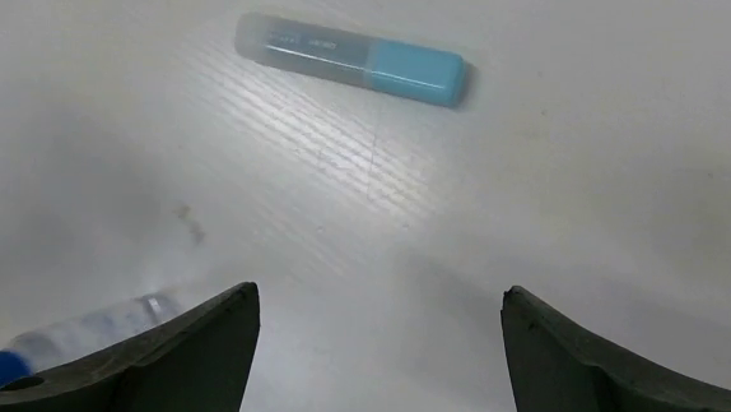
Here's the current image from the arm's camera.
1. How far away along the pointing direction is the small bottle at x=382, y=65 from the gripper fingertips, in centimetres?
13.1 cm more.
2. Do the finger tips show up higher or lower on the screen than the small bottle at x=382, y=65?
The finger tips are lower in the frame.
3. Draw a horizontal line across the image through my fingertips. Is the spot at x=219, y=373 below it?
Yes.
